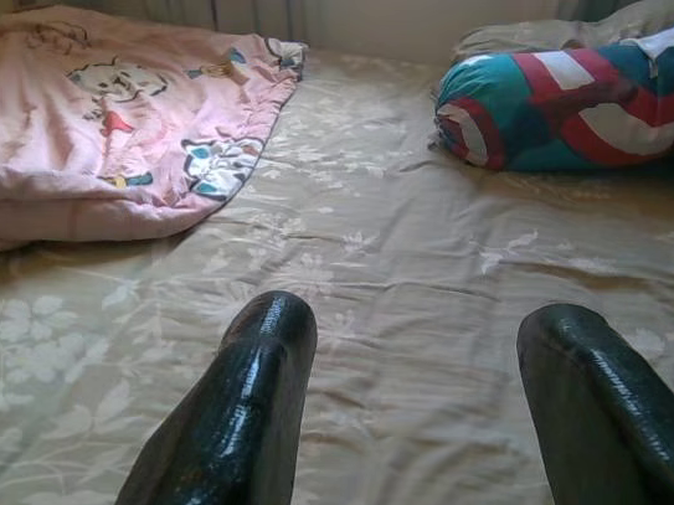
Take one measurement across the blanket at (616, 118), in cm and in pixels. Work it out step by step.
Real size ≈ 20.6 cm
Edges: (603, 46), (625, 164)
Size in pixels = √((625 - 603)² + (164 - 46)²) = 120 px
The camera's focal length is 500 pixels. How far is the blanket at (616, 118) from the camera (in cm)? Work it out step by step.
Depth = focal length · real size / size in pixels = 500 · 20.6 / 120 = 85.8 cm
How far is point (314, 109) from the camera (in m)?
1.020
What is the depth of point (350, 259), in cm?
66.8
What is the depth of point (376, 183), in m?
0.827
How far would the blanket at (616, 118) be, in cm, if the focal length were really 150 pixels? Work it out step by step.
Depth = focal length · real size / size in pixels = 150 · 20.6 / 120 = 25.8 cm
